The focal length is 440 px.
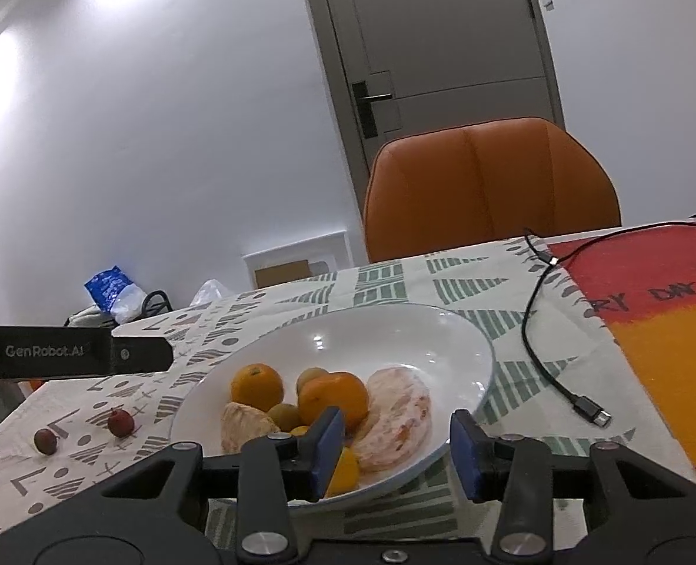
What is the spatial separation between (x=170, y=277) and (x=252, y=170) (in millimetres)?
672

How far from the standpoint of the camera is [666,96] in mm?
810

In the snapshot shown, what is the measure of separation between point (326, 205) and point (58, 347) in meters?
1.719

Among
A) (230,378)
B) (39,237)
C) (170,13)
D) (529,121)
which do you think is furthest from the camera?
(39,237)

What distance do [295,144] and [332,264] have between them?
0.535 metres

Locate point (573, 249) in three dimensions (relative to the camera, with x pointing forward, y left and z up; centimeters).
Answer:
(48.0, -27.0, 4.3)

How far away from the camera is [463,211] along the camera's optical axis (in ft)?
2.664

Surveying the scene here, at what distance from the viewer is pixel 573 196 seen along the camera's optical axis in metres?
0.744

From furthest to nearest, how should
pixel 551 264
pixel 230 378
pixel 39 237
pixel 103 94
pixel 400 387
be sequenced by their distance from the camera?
1. pixel 39 237
2. pixel 103 94
3. pixel 551 264
4. pixel 230 378
5. pixel 400 387

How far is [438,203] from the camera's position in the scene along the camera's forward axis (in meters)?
0.802

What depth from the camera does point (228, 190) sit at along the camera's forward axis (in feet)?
6.105

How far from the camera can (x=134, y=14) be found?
5.313ft

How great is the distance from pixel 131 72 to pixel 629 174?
2.088 metres

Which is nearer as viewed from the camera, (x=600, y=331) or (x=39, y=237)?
(x=600, y=331)

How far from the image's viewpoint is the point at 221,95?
5.654 feet

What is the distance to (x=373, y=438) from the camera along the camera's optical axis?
0.758 feet

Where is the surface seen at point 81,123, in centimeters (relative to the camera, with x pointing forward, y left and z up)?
(182.4, 136.4, 81.5)

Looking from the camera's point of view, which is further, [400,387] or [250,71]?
[250,71]

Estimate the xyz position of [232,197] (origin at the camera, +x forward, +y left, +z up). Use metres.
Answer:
(1.870, 0.510, 0.374)

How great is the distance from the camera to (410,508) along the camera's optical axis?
20.0 centimetres

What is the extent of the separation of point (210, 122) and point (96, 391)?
1.591m

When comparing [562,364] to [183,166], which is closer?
[562,364]

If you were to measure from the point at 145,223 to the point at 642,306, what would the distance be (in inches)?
81.75
